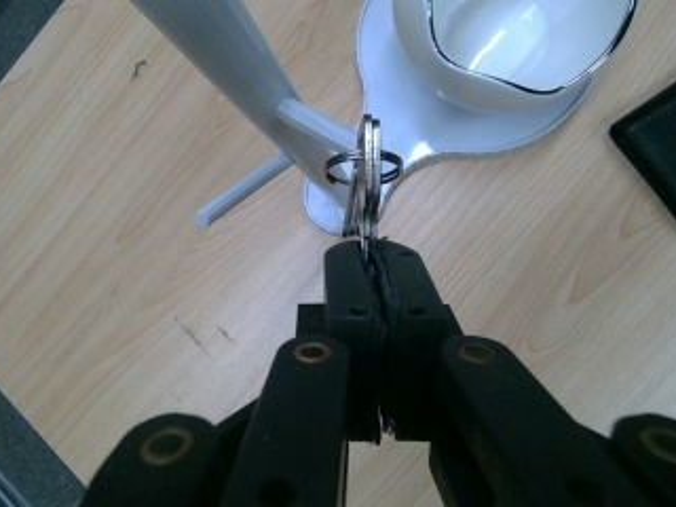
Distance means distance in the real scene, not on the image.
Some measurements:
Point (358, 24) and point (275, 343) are 248 millimeters apart.
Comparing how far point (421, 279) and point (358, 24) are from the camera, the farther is point (358, 24).
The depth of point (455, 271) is 327 millimeters.
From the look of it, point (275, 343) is 339 millimeters from the camera.
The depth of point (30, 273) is 368 millimeters.
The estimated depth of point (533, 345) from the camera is 316 millimeters.
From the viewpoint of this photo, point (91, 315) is 359 millimeters away.
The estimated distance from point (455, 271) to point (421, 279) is 245 millimeters.
